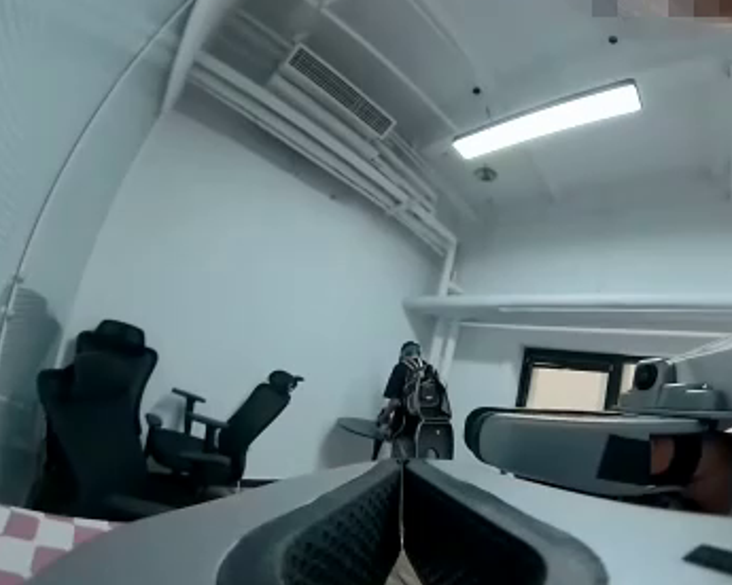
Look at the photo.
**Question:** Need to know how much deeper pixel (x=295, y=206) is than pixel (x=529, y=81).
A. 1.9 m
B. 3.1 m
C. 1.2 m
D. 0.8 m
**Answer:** D

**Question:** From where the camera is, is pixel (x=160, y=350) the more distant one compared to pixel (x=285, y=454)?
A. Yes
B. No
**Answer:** B

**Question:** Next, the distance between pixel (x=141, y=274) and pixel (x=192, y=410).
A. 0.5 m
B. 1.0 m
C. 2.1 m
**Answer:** B

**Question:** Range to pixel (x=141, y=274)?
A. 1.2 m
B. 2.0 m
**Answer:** B

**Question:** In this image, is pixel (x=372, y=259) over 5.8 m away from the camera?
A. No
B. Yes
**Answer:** A

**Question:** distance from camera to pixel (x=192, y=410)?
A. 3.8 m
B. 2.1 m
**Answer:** B

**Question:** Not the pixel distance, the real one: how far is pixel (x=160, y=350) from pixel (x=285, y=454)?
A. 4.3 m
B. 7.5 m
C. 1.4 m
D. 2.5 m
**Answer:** C

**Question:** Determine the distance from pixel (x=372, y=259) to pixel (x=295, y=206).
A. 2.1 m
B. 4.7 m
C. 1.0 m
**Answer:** C

